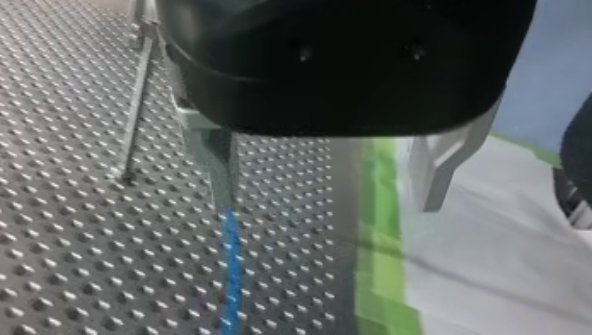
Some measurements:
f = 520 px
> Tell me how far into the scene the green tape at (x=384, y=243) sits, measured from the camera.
44.6 centimeters from the camera.
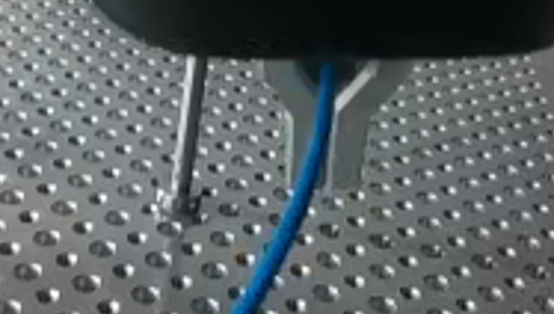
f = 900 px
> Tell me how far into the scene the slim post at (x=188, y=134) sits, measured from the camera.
33.2 centimeters from the camera.
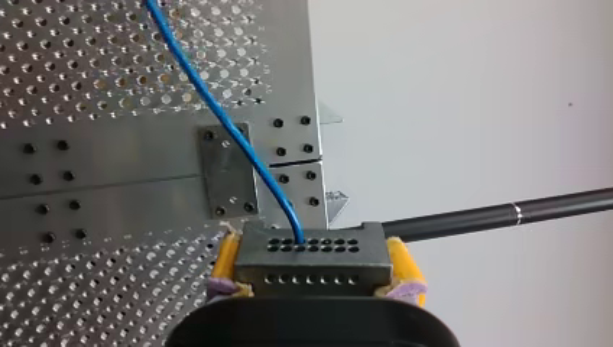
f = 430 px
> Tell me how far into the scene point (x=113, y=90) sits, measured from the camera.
42.6 centimeters from the camera.
